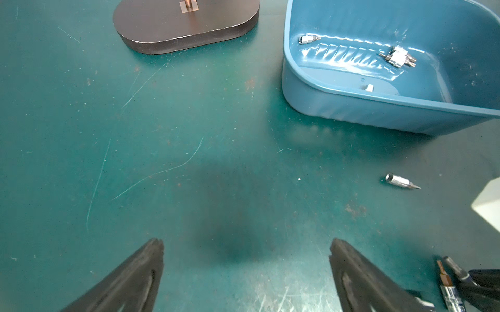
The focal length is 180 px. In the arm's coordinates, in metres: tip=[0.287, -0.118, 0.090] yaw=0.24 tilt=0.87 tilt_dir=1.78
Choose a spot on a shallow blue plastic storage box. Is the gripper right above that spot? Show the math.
Shallow blue plastic storage box: at (440, 96)
Spot straight below the gripper: (245, 242)
Offset right in the picture ≈ 0.254 m
Offset up in the picture ≈ 0.159 m
Picture right, in the arm's axes = (cos(yaw), sin(yaw)) = (cos(0.24), sin(0.24)) = (0.971, 0.238)
Picture up, in the arm's axes = (-sin(yaw), cos(yaw)) = (-0.238, 0.971)
Move = offset right × picture right + offset up × picture up = 0.254 × (0.971, 0.238) + 0.159 × (-0.238, 0.971) = (0.209, 0.215) m
Goal = tip + move = (0.287, -0.118) + (0.209, 0.215) = (0.496, 0.097) m
Distance to move = √(0.209² + 0.215²) = 0.300 m
Lined up (within 0.02 m)? 0.300 ≥ 0.02, so no
